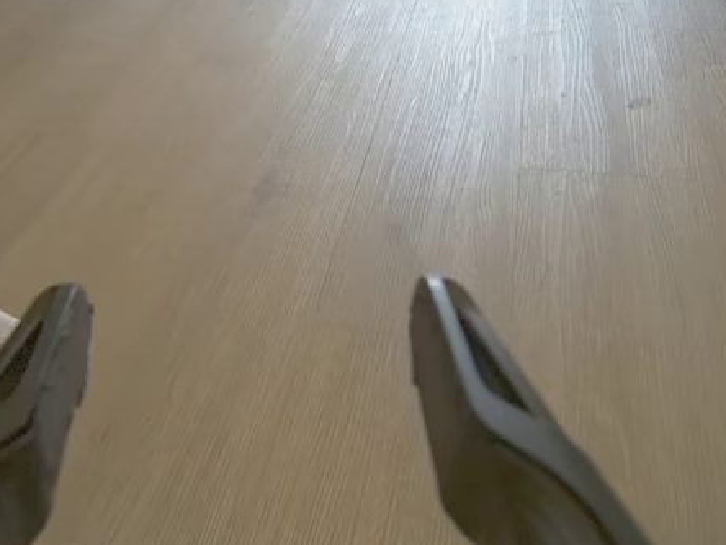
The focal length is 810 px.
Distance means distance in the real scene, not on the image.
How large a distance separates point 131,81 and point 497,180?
583 mm

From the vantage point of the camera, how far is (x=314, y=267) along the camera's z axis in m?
0.857

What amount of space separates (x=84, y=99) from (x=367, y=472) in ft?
2.484

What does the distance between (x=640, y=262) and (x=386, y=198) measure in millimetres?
271

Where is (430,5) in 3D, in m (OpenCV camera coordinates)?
(0.116, -0.452, 1.358)

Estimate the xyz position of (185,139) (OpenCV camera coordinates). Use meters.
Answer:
(-0.237, -0.176, 1.054)

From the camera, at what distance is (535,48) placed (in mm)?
1227

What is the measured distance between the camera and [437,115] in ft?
3.556

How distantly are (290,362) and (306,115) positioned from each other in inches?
17.72

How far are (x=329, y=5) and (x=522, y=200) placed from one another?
2.057 ft

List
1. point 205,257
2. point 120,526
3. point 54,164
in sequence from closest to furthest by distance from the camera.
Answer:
point 120,526, point 205,257, point 54,164

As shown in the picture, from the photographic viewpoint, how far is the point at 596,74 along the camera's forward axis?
1.155 meters

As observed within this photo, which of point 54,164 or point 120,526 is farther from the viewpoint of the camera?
point 54,164

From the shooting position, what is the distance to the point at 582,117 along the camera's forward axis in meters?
1.073

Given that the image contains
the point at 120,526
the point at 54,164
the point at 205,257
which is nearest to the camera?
the point at 120,526

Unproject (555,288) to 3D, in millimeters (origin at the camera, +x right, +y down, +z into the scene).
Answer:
(184, 13, 830)

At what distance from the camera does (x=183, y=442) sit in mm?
689

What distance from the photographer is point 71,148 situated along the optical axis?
1.046 meters

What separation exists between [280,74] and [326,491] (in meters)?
0.714

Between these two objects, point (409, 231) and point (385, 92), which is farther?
point (385, 92)

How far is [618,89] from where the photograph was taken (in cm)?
112.3

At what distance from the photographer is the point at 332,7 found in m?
1.376
